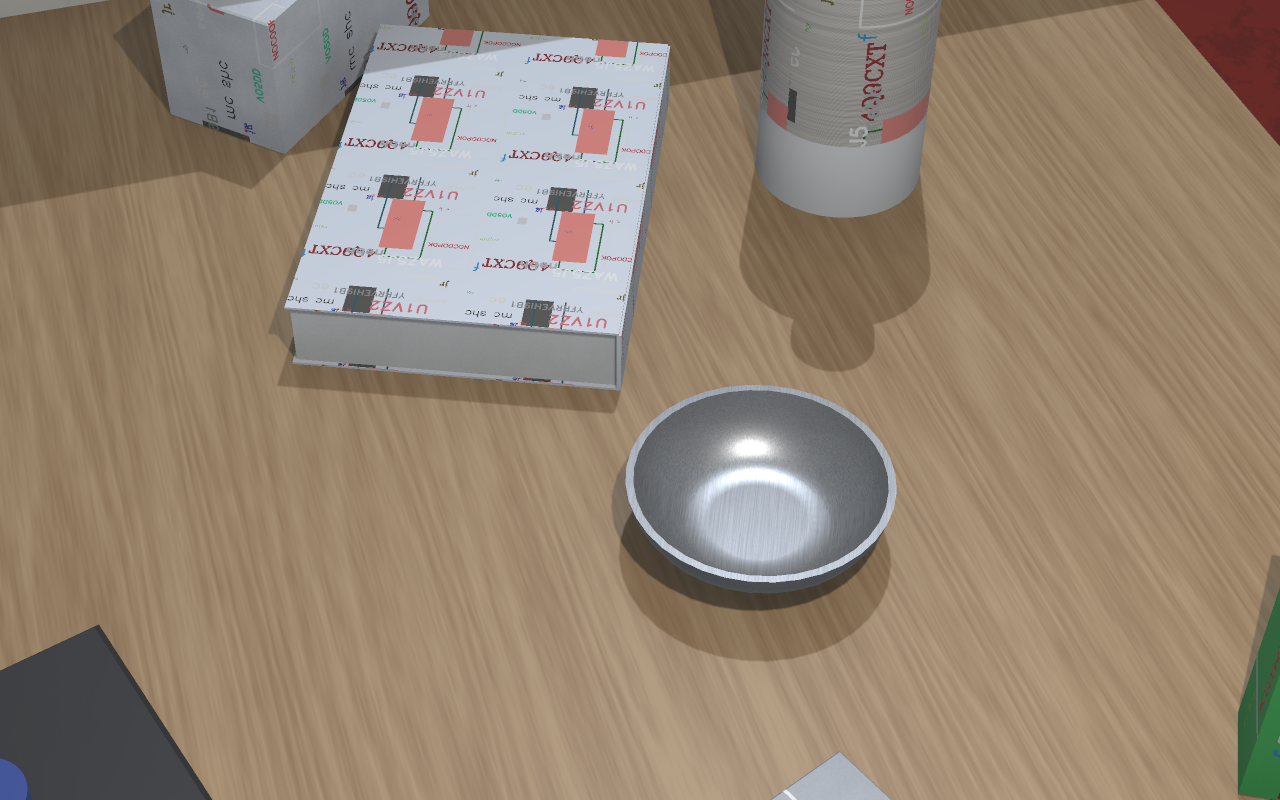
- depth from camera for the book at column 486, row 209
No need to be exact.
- approx. 0.92 meters
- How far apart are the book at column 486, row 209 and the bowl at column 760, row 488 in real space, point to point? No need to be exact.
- approx. 0.18 meters
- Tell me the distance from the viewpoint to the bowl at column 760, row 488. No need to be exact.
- approx. 0.84 meters
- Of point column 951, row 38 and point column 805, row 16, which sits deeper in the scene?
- point column 951, row 38
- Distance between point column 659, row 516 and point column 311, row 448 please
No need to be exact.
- approx. 0.15 meters
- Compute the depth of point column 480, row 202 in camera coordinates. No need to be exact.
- approx. 0.92 meters
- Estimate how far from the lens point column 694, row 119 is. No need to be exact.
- approx. 1.02 meters
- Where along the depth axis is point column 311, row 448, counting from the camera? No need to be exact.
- approx. 0.86 meters
